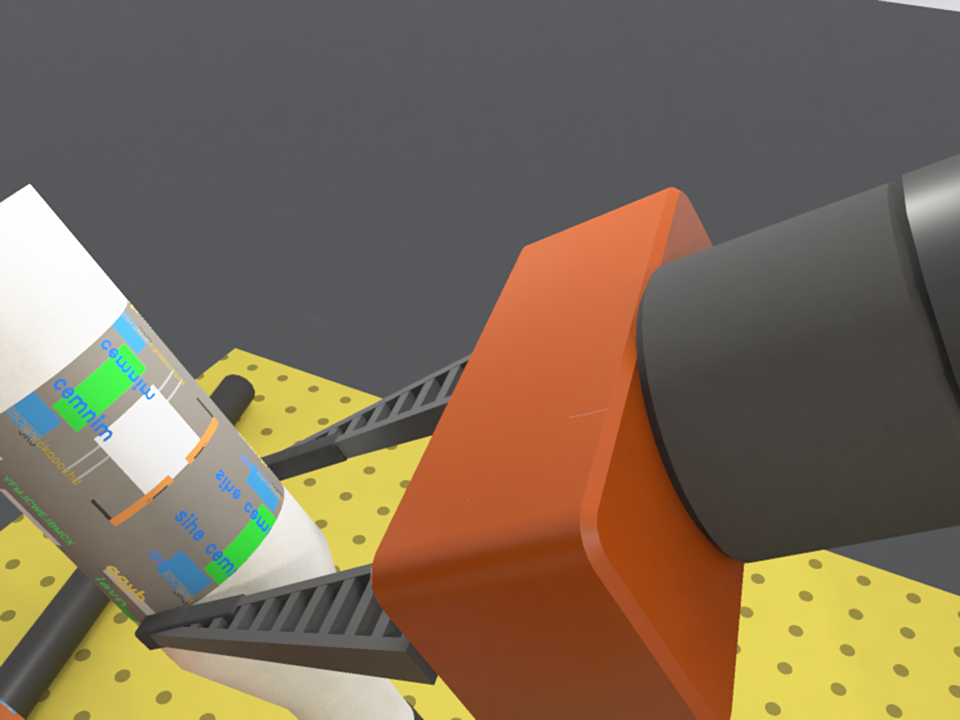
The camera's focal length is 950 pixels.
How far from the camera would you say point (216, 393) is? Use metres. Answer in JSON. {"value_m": 0.631}
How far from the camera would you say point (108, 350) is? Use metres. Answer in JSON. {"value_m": 0.253}
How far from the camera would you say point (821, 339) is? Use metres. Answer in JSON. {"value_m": 0.168}
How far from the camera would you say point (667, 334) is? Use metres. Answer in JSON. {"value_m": 0.186}
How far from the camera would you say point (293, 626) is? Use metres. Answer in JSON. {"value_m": 0.233}
